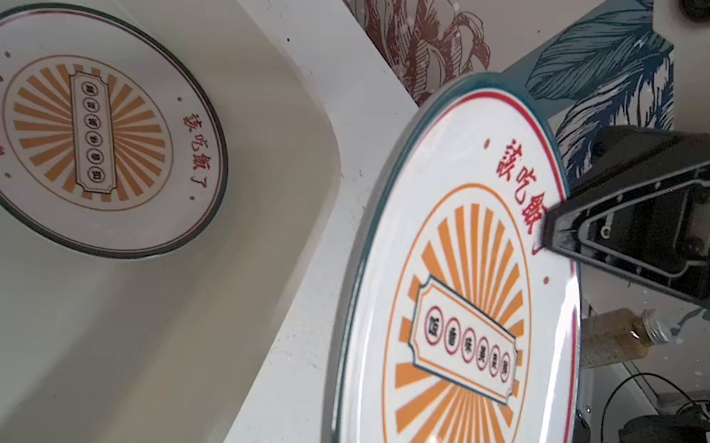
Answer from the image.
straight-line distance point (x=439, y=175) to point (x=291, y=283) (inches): 5.9
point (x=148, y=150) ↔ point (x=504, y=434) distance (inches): 11.3
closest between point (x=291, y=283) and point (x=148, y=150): point (x=291, y=283)
